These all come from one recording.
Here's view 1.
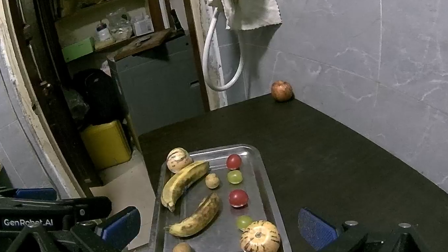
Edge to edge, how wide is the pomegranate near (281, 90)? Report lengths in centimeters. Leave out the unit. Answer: 6.7
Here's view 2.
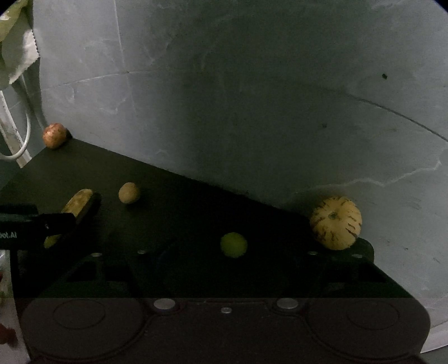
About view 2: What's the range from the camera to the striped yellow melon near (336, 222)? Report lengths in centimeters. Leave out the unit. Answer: 16.9
